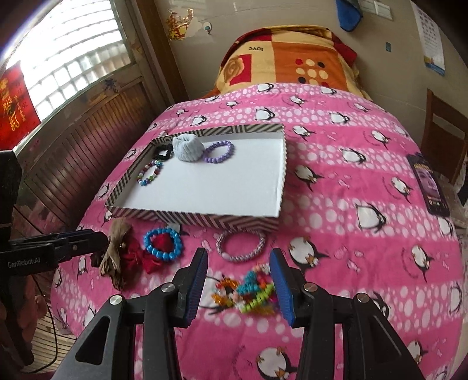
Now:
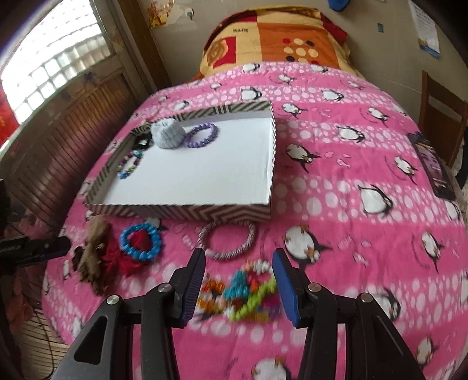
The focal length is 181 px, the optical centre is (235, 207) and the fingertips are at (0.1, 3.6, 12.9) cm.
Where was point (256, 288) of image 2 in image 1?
[264, 286]
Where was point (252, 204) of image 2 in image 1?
[265, 217]
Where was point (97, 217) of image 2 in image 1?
[120, 219]
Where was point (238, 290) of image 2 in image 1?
[249, 287]
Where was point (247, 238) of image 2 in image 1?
[258, 245]
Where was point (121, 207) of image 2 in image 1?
[144, 211]
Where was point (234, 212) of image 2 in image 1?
[249, 222]
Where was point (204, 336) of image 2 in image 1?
[217, 326]
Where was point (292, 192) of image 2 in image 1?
[298, 208]
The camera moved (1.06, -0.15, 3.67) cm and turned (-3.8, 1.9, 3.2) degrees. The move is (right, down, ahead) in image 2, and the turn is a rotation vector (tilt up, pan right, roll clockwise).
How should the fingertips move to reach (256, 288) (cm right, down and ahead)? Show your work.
Match in image 1: (264, 286)
Lens distortion: small
Corrected for the turn = (264, 286) rotated by (3.8, -1.9, -3.2) degrees = (261, 270)
Shift in y = 270 − 288 = -18 px
Pixels from centre = 270 − 207 = 63 px
Depth = (focal length × move down − pixels from centre × move ahead) ÷ shift = (181 × (-0.15) − 63 × 3.67) ÷ (-18) = (-27.15 − 231.21) ÷ (-18) = -258.36 ÷ (-18) = 14.4 cm
Right of the camera ≈ 1.7 cm
Down from the camera ≈ 7.0 cm
From the fingertips = (right, down, depth) − fingertips = (1.7, 7.0, 14.4) − (0.1, 3.6, 12.9) = (1.6, 3.4, 1.5) cm
Would the fingertips close on that exact spot? no
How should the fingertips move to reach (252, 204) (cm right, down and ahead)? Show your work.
Match in image 1: (265, 217)
Lens distortion: small
Corrected for the turn = (265, 217) rotated by (3.8, -1.9, -3.2) degrees = (259, 203)
Shift in x = 259 − 252 = 7 px, too small to triangulate
Depth ≈ 16.4 cm
Right of the camera = (x − centre x) × depth ÷ focal length = (252 − 235) × 16.4 ÷ 181 = 1.5 cm
Down from the camera = (y − centre y) × depth ÷ focal length = (204 − 207) × 16.4 ÷ 181 = -0.3 cm
From the fingertips = (right, down, depth) − fingertips = (1.5, -0.3, 16.4) − (0.1, 3.6, 12.9) = (1.4, -3.9, 3.5) cm
Would the fingertips close on that exact spot? no
